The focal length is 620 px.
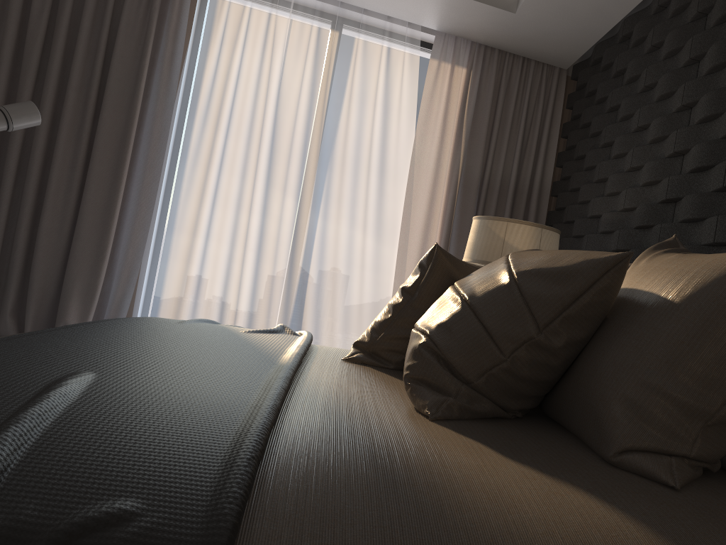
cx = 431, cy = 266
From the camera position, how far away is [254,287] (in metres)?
3.80

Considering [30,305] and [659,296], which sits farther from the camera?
[30,305]

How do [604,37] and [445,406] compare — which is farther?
[604,37]

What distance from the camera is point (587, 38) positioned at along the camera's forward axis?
376 cm

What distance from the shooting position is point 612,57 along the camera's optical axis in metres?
3.52

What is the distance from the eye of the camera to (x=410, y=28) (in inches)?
160

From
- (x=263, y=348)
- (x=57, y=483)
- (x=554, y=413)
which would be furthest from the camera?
(x=263, y=348)

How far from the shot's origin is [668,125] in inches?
107

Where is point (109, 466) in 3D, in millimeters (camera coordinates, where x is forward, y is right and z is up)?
(722, -373, -232)

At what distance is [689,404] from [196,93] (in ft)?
11.2

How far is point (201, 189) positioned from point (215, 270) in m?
0.48

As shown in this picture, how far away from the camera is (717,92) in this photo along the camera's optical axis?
92.3 inches

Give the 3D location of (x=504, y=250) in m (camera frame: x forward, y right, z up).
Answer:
(2.83, 0.33, 0.07)

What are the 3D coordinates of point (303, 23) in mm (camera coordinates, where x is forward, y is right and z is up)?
(3808, -783, 1480)

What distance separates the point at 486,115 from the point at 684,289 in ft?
10.2

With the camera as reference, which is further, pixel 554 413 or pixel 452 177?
pixel 452 177

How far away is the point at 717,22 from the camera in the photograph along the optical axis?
2460 millimetres

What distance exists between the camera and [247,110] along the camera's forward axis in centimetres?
375

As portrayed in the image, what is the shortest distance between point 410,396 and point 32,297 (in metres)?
2.85

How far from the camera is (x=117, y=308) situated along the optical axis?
3.47 metres

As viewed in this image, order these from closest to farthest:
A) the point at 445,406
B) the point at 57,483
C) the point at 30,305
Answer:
1. the point at 57,483
2. the point at 445,406
3. the point at 30,305

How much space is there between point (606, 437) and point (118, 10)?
364cm

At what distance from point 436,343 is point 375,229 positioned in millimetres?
2767
